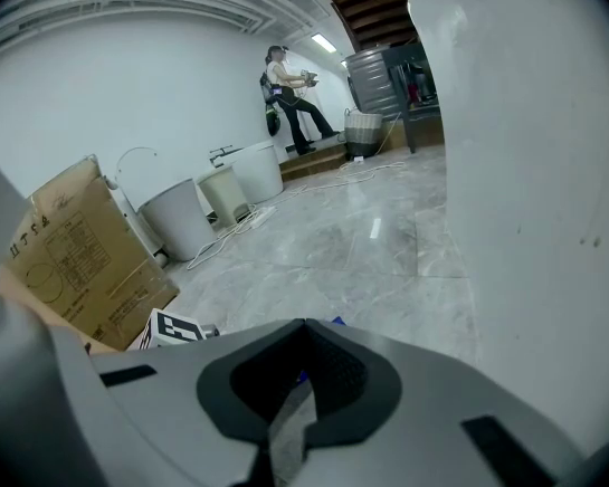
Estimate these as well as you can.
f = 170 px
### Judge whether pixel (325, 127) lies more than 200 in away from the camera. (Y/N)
N

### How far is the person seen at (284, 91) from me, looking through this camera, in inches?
about 63.9 in

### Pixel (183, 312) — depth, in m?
about 0.482 m

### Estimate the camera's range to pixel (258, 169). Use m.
about 1.244 m

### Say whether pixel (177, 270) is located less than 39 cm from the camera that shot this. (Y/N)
N

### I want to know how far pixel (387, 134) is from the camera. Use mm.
about 1471 mm

